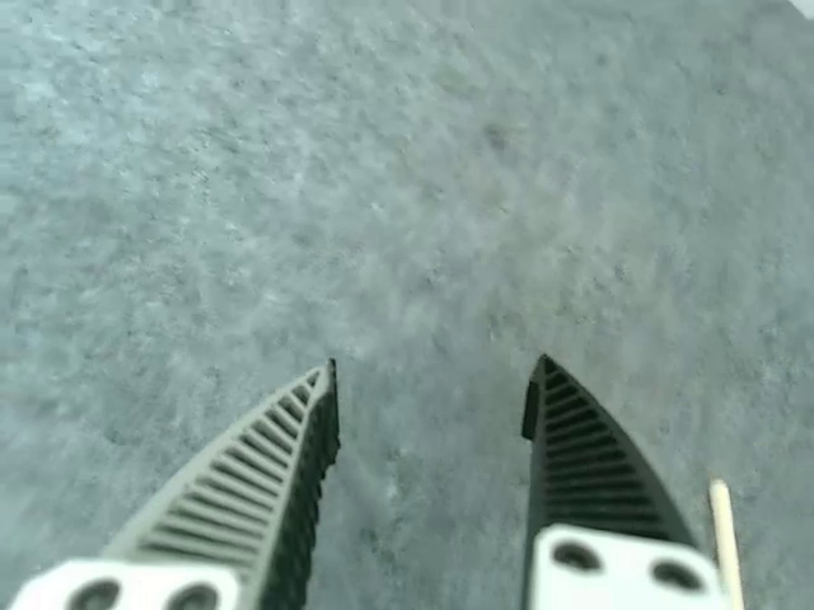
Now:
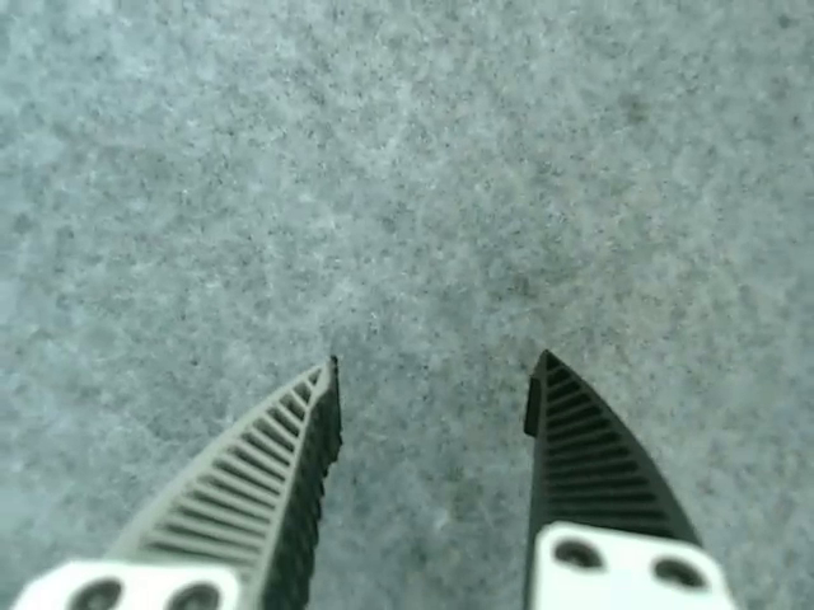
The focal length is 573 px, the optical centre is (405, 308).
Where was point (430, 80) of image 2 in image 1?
[323, 127]
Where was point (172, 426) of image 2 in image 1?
[126, 431]
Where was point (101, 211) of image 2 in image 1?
[50, 250]
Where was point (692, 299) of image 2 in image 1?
[572, 279]
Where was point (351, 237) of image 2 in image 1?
[272, 253]
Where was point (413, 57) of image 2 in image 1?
[307, 111]
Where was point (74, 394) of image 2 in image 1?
[33, 408]
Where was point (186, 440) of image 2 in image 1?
[138, 443]
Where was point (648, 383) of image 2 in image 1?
[548, 352]
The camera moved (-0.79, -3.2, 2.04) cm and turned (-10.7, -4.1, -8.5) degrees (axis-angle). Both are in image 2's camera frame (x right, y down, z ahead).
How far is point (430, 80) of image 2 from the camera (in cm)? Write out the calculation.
Match in image 1: (323, 127)
Lens distortion: small
With the camera's turn undone = (323, 127) rotated by (10.7, 4.1, 8.5) degrees = (397, -6)
Disparity in y = -6 - 80 = -86 px
Pixels from centre = -6 - 308 = -314 px
Depth = (focal length * move down - pixels from centre * move ahead) / disparity = (573 * (-3.2) - (-314) * 2.04) / (-86) = (-1833.6 - (-640.56)) / (-86) = -1193.04 / (-86) = 13.9 cm
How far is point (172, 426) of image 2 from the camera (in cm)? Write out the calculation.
Match in image 1: (126, 431)
Lens distortion: small
With the camera's turn undone = (126, 431) rotated by (10.7, 4.1, 8.5) degrees = (172, 283)
Disparity in y = 283 - 426 = -143 px
Pixels from centre = 283 - 308 = -25 px
Depth = (focal length * move down - pixels from centre * move ahead) / disparity = (573 * (-3.2) - (-25) * 2.04) / (-143) = (-1833.6 - (-51)) / (-143) = -1782.6 / (-143) = 12.5 cm
